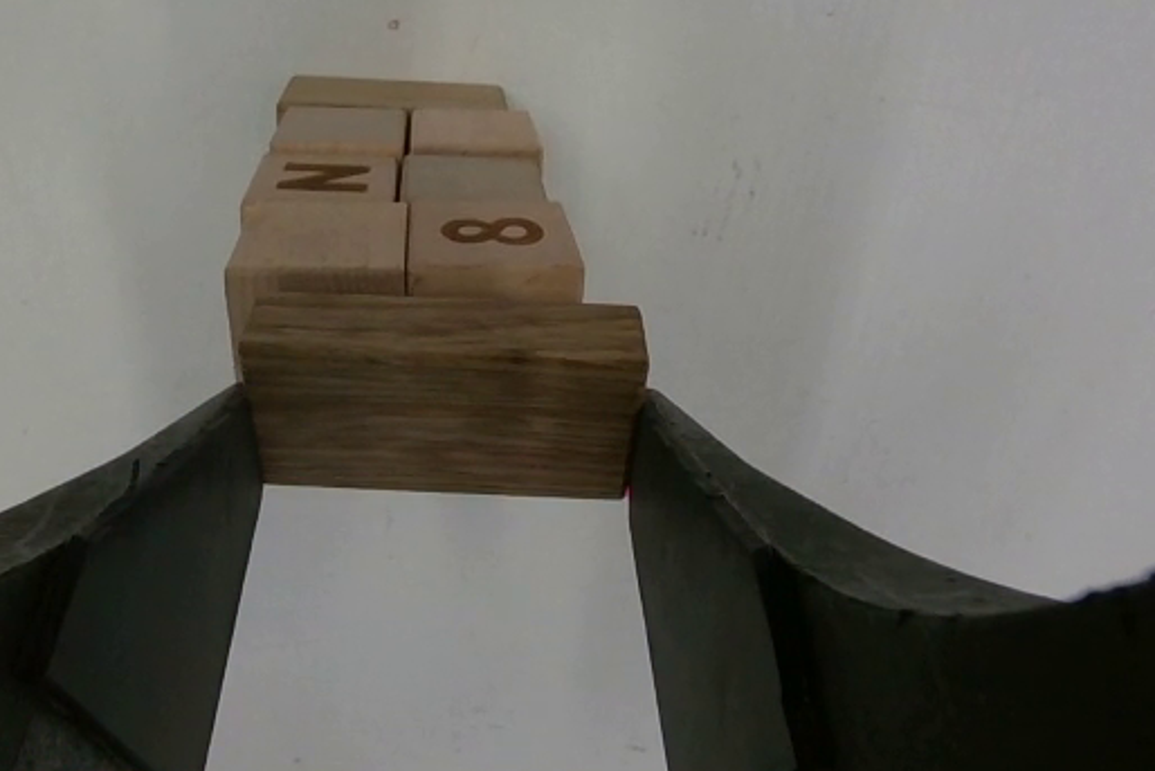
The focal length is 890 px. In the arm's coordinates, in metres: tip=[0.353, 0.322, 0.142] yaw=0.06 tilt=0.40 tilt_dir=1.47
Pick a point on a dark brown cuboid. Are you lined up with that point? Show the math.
Dark brown cuboid: pixel (441, 394)
Where the gripper would land: (445, 401)
Gap right in the image ≈ -0.001 m
Gap up in the image ≈ 0.008 m
Image right, in the arm's axes = (cos(yaw), sin(yaw)) = (cos(0.06), sin(0.06)) = (0.998, 0.060)
Image up, in the arm's axes = (-sin(yaw), cos(yaw)) = (-0.060, 0.998)
Move = gap right × image right + gap up × image up = -0.001 × (0.998, 0.060) + 0.008 × (-0.060, 0.998) = (-0.001, 0.008) m
Goal = tip + move = (0.353, 0.322) + (-0.001, 0.008) = (0.352, 0.330) m
Distance to move = √((-0.001)² + 0.008²) = 0.008 m
Lined up (within 0.02 m)? 0.008 < 0.02, so yes
